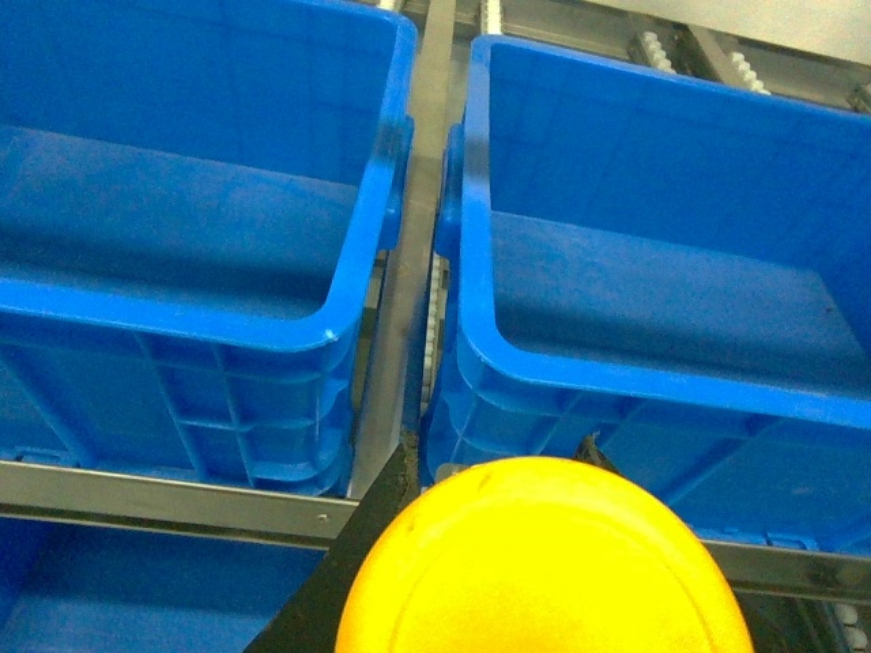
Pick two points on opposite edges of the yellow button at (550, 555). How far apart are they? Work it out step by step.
Physical size ≈ 4.1 cm
Opposite edges: (368, 555), (709, 555)
Apparent size = 709 − 368 = 341 px
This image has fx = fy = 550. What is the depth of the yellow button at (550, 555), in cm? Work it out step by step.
Depth = focal length × physical size ÷ apparent size = 550 × 4.1 ÷ 341 = 6.6 cm
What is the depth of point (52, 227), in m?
0.429
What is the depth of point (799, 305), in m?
0.532
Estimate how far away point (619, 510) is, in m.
0.064
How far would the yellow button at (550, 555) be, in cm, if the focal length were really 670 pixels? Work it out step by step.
Depth = focal length × physical size ÷ apparent size = 670 × 4.1 ÷ 341 = 8.1 cm
